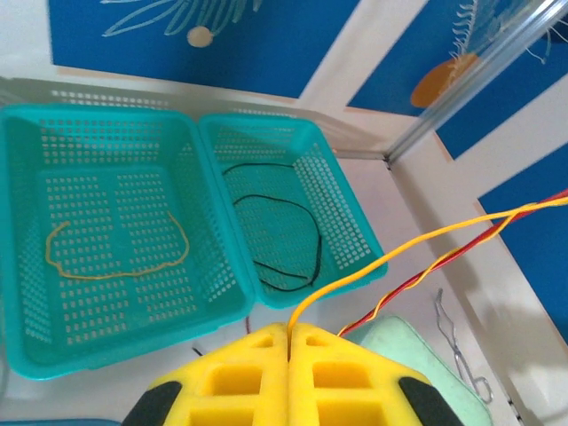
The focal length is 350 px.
Of the surface at (3, 258) and the baskets at (115, 177), the one nearer the lens is the surface at (3, 258).
Between the surface at (98, 24) and the surface at (371, 345), the one lying at greater depth is the surface at (371, 345).
In the depth comparison of the surface at (145, 75) and the surface at (399, 367), the closer one is the surface at (399, 367).
The camera sees the surface at (285, 171) at a depth of 753 mm.
From where the picture was taken, the surface at (104, 212) is about 533 mm away.
